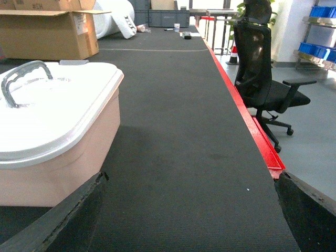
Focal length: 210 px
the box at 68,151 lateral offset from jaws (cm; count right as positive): -14.5
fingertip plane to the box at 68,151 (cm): 14.6
